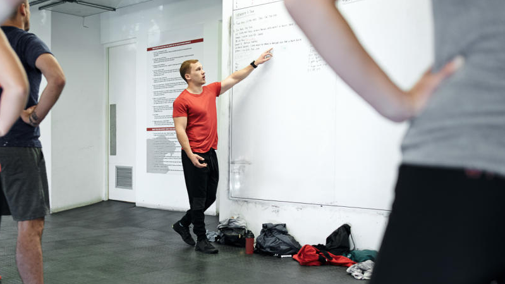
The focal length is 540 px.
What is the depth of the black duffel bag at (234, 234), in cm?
477.3
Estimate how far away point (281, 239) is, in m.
4.39
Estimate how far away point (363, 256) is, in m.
3.96
